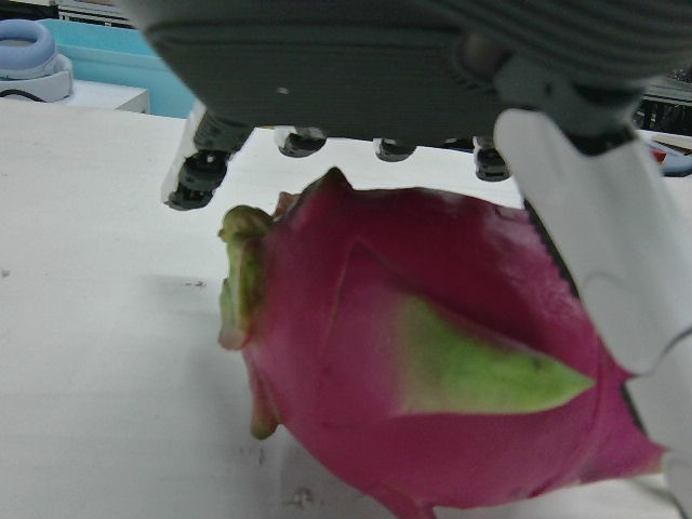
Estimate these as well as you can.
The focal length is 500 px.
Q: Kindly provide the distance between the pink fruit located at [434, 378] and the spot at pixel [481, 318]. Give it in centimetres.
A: About 1.7 centimetres
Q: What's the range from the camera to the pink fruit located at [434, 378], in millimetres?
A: About 109 millimetres
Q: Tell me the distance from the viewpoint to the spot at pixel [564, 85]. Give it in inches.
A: About 2.8 inches
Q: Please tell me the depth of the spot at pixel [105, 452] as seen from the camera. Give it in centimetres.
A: About 18.0 centimetres
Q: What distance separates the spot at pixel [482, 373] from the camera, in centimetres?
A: About 10.7 centimetres
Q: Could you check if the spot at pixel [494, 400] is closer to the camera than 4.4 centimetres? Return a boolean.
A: False
